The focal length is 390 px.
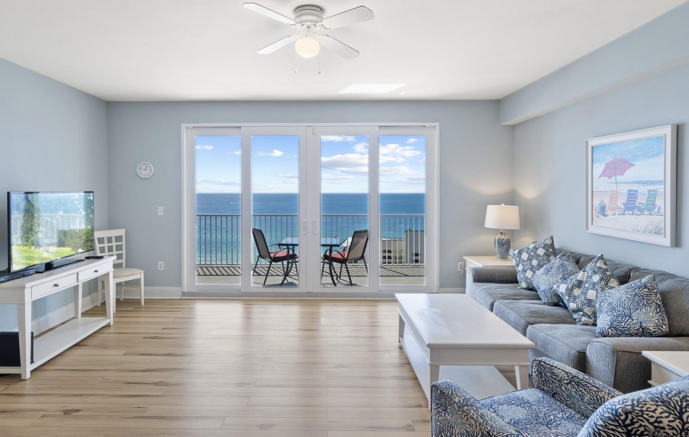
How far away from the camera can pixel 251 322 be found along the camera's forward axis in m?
4.11

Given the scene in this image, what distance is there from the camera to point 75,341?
339 centimetres

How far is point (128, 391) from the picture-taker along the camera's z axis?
8.66 ft

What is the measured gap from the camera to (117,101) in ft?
16.5

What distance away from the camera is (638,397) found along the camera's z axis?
964mm

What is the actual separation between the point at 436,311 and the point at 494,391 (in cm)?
65

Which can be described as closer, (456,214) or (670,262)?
(670,262)

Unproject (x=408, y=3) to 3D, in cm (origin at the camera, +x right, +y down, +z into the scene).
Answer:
(39, -132, 240)

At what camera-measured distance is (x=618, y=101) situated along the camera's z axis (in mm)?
3232

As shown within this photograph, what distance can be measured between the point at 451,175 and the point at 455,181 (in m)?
0.10

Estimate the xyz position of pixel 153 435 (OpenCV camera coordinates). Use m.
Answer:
(-1.04, 1.19, 2.15)

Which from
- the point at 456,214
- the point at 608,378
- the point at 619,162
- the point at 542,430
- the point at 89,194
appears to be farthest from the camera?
the point at 456,214

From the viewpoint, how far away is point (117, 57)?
11.0ft

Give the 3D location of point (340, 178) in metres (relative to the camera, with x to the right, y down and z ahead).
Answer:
(-0.05, -0.52, 5.10)

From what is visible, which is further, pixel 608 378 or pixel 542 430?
pixel 608 378

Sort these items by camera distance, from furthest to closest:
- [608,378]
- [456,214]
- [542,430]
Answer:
[456,214] → [608,378] → [542,430]

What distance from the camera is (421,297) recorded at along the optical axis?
3.37 metres

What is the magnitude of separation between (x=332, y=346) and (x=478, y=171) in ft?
9.94

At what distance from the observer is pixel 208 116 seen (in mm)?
5051

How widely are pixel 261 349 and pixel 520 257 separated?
260 centimetres

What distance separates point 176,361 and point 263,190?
2.51 metres

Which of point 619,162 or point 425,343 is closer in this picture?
point 425,343

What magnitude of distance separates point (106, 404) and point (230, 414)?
32.6 inches
